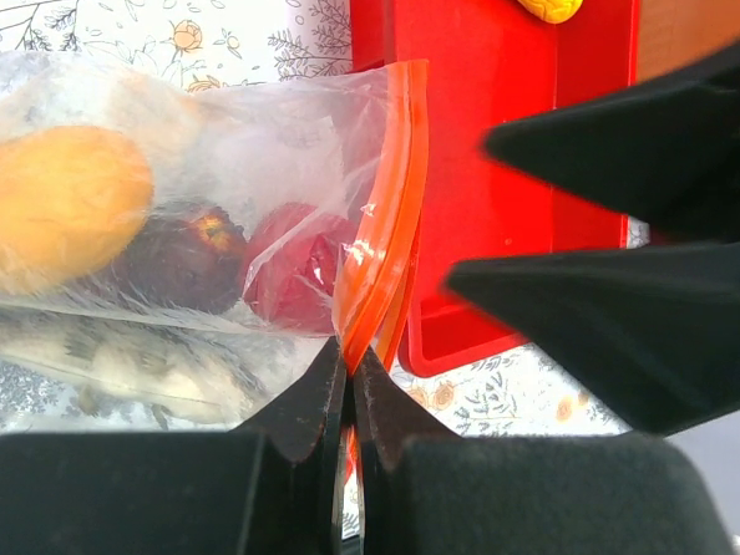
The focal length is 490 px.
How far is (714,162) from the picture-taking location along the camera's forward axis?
0.182 m

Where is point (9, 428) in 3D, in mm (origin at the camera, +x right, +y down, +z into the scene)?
(-206, 86, 267)

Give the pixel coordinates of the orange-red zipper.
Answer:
(383,223)

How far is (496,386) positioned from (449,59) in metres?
0.327

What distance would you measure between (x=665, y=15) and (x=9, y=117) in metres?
0.626

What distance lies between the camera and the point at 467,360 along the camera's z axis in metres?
0.373

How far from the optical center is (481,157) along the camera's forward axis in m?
0.463

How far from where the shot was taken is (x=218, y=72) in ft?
1.037

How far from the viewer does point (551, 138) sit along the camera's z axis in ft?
0.633

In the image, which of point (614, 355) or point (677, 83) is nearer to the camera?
point (614, 355)

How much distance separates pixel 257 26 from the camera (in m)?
0.328

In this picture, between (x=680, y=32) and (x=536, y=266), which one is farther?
(x=680, y=32)

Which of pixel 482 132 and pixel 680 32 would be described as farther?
pixel 680 32

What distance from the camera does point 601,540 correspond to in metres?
0.029

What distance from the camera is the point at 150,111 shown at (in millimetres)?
286

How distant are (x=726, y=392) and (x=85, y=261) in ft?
0.770

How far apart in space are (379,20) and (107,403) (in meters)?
0.291

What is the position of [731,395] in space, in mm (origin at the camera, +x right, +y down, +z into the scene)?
(94, 31, 128)
